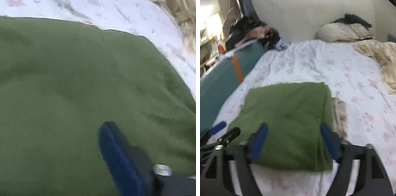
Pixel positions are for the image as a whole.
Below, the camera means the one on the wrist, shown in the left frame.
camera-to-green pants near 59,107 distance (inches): 6.9
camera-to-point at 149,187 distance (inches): 3.0
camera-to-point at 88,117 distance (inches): 7.1
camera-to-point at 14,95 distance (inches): 6.5
